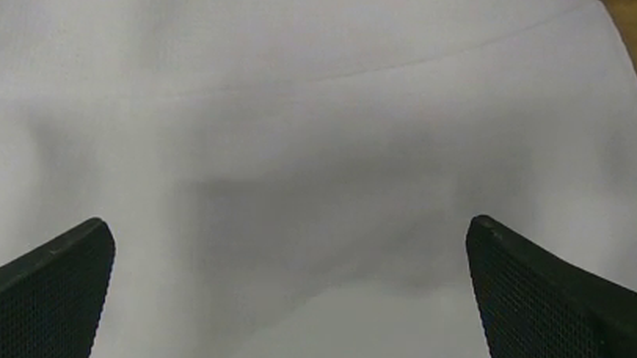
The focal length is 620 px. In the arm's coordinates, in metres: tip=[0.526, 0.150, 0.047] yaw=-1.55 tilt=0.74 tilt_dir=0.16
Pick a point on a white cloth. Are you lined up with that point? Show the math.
White cloth: pixel (272, 21)
Going straight down, the gripper lands at: (300, 206)
Offset right in the picture ~ -0.006 m
Offset up in the picture ~ 0.051 m
Picture right, in the arm's axes = (cos(yaw), sin(yaw)) = (cos(-1.55), sin(-1.55)) = (0.021, -1.000)
Picture up, in the arm's axes = (-sin(yaw), cos(yaw)) = (1.000, 0.021)
Move = offset right * picture right + offset up * picture up = -0.006 * (0.021, -1.000) + 0.051 * (1.000, 0.021) = (0.051, 0.007) m
Target = tip + move = (0.526, 0.150) + (0.051, 0.007) = (0.577, 0.157) m
Distance to move = sqrt(0.051**2 + 0.007**2) = 0.051 m
Lined up (within 0.02 m)? 0.051 >= 0.02, so no
